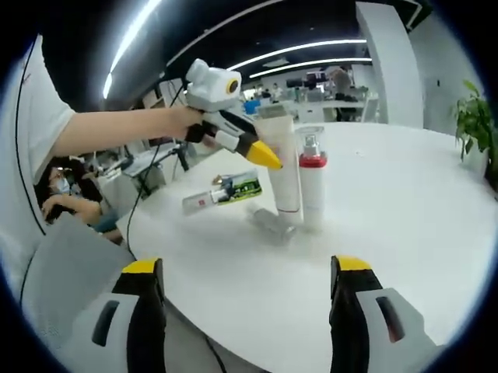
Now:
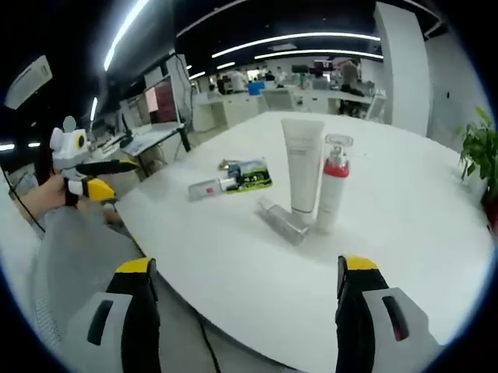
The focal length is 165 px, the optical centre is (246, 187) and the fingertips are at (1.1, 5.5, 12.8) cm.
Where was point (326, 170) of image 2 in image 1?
[301, 163]
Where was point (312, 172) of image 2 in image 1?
[290, 168]
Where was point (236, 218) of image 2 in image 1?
[226, 226]
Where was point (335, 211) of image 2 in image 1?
[320, 206]
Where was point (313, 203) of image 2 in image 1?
[298, 202]
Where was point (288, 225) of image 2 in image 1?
[273, 226]
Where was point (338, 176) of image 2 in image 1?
[314, 167]
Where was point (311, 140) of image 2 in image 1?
[283, 135]
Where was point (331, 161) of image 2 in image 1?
[305, 153]
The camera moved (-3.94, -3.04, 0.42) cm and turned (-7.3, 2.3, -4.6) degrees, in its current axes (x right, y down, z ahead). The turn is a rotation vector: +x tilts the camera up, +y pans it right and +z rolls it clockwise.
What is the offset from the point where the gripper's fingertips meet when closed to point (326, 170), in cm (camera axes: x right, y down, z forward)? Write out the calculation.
Match in image 1: (301, 163)
Lens distortion: too large to triangulate
Depth ≈ 20.7 cm
Right of the camera ≈ 10.9 cm
Down from the camera ≈ -2.3 cm
From the fingertips = (right, down, depth) - fingertips = (10.9, -2.3, 20.7) - (1.1, 5.5, 12.8) = (9.8, -7.8, 7.9) cm
Would the fingertips close on that exact spot? no
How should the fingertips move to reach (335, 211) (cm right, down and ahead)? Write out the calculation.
Match in image 1: (320, 206)
Lens distortion: too large to triangulate
Depth ≈ 23.2 cm
Right of the camera ≈ 14.1 cm
Down from the camera ≈ 3.9 cm
From the fingertips = (right, down, depth) - fingertips = (14.1, 3.9, 23.2) - (1.1, 5.5, 12.8) = (13.0, -1.6, 10.4) cm
Would the fingertips close on that exact spot? no
